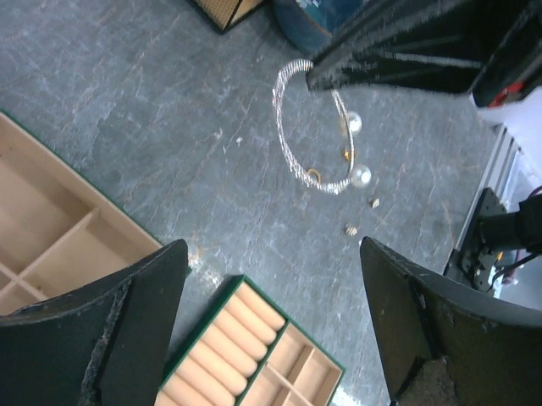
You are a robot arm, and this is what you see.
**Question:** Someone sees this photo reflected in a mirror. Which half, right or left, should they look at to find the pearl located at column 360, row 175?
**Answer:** left

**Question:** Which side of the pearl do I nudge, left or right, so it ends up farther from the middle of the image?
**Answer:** left

